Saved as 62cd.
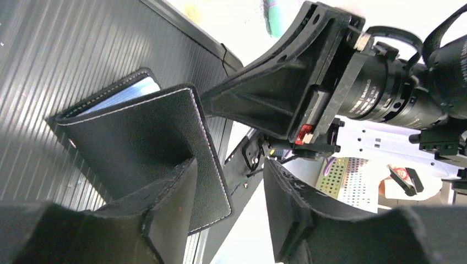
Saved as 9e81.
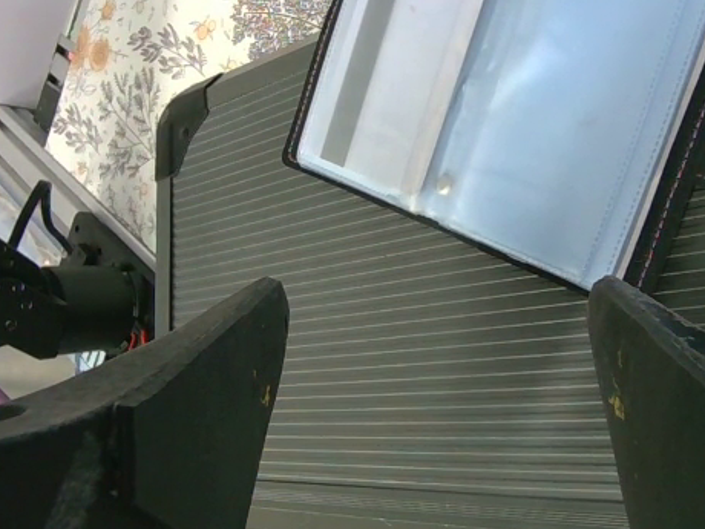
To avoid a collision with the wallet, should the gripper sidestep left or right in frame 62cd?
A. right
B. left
A
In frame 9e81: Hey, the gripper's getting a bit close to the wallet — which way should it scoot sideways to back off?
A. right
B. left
B
